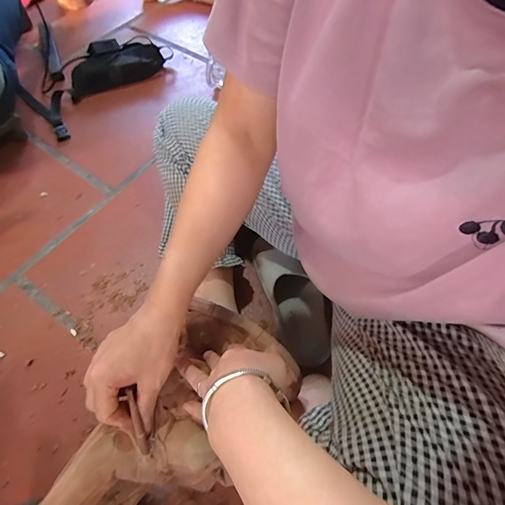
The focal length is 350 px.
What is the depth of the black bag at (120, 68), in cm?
97.7
